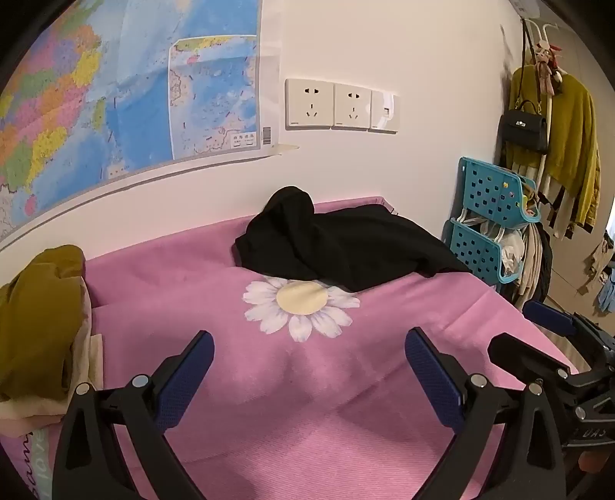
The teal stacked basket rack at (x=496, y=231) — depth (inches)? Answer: It's roughly 23.8 in from the lens.
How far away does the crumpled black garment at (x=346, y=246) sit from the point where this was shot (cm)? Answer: 37.5 cm, roughly.
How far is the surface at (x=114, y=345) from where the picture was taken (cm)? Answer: Looks like 23.0 cm.
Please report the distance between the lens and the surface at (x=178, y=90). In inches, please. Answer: It's 9.2 in away.
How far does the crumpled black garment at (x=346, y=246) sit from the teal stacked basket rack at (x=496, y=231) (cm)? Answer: I get 61.5 cm.
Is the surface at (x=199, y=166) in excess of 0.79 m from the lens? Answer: no
